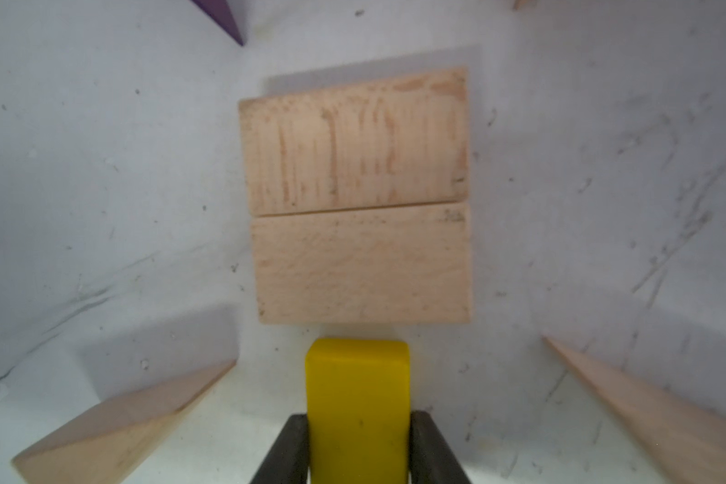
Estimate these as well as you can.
### How long would the rectangular block at (363, 145) be if I held it up to a ruler in cm? Round it. Tell me briefly.
That's around 6 cm.

### Can you tell how far the yellow bar at (357, 372) is from the camera in cm? Round it. Tell me briefly.
Somewhere near 9 cm.

